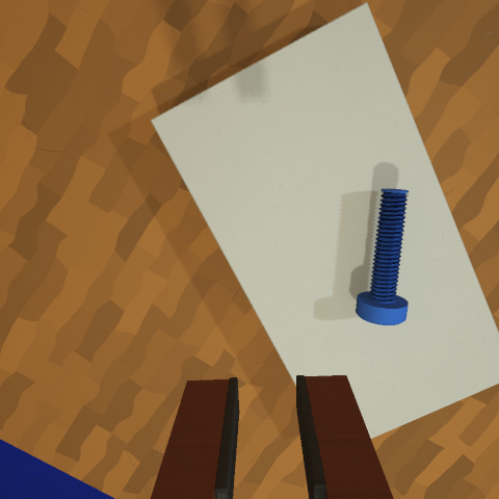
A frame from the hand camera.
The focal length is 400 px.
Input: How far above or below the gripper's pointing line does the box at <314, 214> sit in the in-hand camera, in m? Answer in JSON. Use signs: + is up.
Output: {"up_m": 0.027}
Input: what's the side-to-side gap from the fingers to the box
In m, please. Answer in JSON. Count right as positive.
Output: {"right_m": 0.032}
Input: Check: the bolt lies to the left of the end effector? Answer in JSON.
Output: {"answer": false}
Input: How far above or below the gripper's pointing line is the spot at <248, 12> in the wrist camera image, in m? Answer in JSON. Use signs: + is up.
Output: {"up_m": 0.149}
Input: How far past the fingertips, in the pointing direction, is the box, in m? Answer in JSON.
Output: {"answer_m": 0.144}
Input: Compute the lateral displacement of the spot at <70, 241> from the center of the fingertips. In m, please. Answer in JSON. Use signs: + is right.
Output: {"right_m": -0.136}
